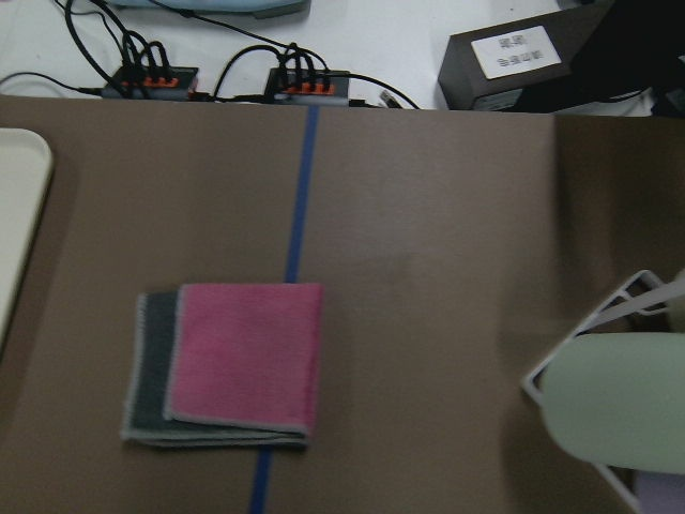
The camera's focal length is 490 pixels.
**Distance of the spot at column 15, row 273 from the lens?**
About 38.8 cm

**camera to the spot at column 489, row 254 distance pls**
About 40.3 cm

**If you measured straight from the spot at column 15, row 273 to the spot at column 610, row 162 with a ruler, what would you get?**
About 50.3 cm

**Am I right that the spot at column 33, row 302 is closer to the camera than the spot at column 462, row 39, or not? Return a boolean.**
True

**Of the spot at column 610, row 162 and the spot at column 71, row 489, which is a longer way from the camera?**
The spot at column 610, row 162

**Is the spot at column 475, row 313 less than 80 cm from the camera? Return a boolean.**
True

